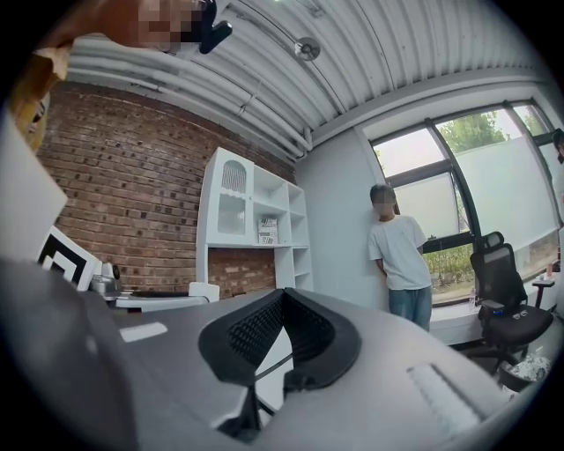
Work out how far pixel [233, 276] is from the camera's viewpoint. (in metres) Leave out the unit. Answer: 1.01
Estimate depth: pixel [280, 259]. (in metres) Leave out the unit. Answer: 1.21
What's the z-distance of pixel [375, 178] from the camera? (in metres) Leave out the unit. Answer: 1.23
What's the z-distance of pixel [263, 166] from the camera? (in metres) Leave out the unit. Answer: 1.56
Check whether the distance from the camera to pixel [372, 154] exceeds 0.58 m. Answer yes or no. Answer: Yes.
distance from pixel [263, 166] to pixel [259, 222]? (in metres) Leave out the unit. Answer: 0.79
